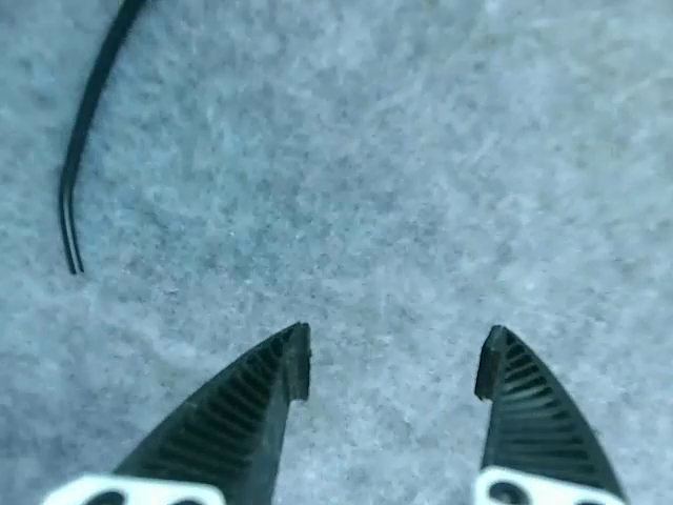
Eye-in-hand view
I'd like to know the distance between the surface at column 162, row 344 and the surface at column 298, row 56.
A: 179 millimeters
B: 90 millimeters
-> B: 90 millimeters
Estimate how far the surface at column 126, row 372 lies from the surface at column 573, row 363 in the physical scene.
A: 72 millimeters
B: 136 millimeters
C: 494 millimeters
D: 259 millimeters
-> B: 136 millimeters
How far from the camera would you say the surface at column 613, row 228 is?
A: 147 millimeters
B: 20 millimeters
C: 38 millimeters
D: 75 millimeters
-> A: 147 millimeters
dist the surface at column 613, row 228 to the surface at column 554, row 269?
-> 22 millimeters.
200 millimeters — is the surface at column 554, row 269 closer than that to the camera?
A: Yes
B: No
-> A: Yes
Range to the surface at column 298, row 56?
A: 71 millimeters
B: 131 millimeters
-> B: 131 millimeters
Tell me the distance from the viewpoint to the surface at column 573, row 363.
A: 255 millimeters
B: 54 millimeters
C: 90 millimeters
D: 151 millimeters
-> D: 151 millimeters
